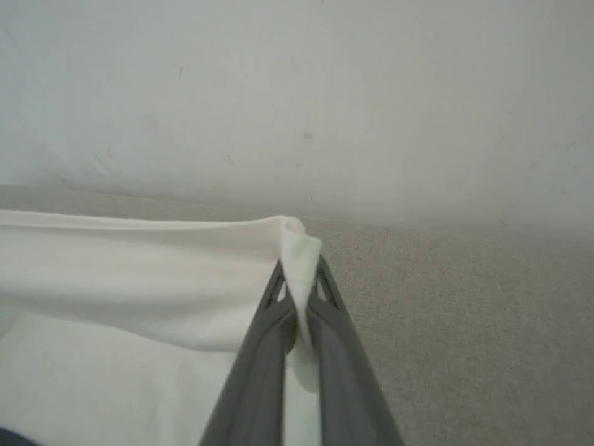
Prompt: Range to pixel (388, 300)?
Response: Roughly 26.8cm

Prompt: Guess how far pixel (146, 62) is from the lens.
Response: Roughly 35.9cm

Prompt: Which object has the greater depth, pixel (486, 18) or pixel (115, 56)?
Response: Pixel (115, 56)

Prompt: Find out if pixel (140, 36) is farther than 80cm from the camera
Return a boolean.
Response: False

